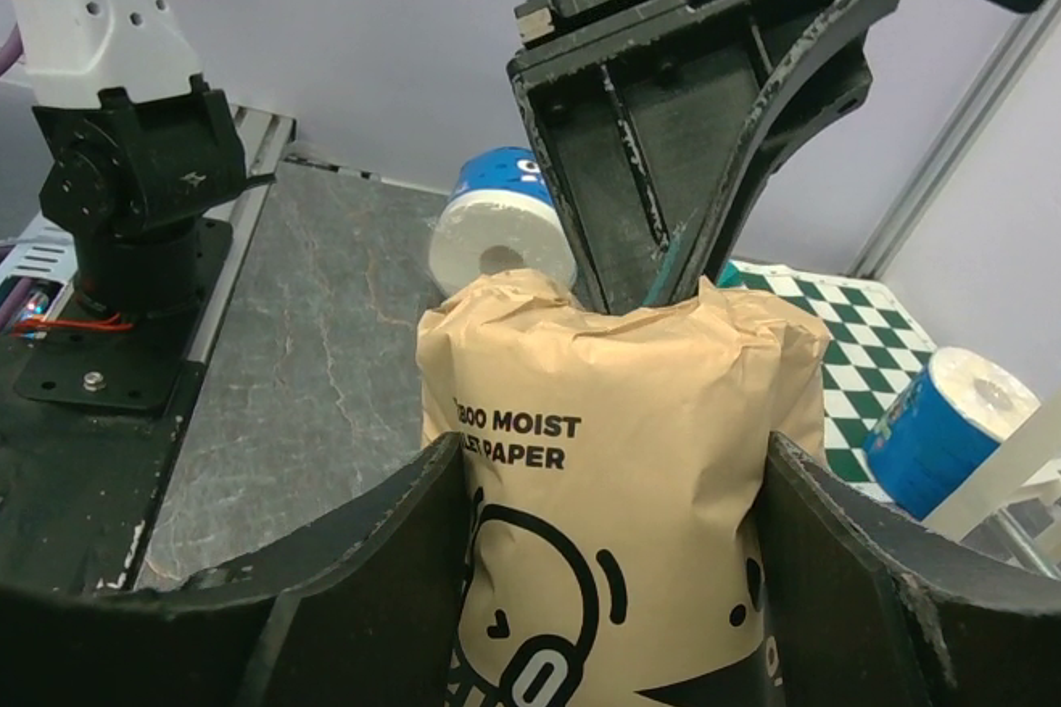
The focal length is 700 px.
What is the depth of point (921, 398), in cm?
54.5
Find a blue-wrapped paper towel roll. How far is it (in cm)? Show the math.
Position in the image: (965, 405)
Edge pixels: (880, 486), (999, 367)
Span in pixels = √((999 − 880)² + (486 − 367)²) = 168 px
Actual span ≈ 13.8 cm
Distance = focal length × actual span / span in pixels = 700 × 13.8 / 168 = 57.5 cm
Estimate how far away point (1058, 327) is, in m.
0.695
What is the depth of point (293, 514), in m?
0.383
